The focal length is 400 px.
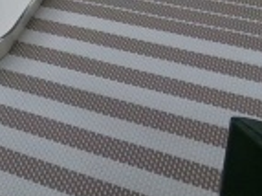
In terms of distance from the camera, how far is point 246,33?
0.772ft

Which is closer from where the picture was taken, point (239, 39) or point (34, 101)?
point (34, 101)

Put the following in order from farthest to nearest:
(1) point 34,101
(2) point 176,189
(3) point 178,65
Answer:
(3) point 178,65
(1) point 34,101
(2) point 176,189

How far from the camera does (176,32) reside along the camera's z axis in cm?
23.3

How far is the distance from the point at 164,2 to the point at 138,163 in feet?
0.376

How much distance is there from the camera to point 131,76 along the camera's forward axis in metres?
0.210

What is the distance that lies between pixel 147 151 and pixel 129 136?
0.011 metres

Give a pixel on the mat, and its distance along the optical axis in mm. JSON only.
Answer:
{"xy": [176, 53], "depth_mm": 222}

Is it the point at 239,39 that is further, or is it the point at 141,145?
the point at 239,39

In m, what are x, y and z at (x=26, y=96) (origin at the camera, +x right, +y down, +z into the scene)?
(-0.053, -0.001, 0.196)

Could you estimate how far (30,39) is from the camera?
0.224m

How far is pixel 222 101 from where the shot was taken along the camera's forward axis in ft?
0.665

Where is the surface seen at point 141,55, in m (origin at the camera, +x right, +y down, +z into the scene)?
(0.005, -0.022, 0.220)

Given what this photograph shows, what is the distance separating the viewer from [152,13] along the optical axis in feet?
0.800

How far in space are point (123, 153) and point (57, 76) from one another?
0.057 m

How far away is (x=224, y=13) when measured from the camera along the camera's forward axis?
24.6 centimetres

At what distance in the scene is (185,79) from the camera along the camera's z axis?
0.690 ft

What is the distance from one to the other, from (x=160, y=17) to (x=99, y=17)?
0.115 ft
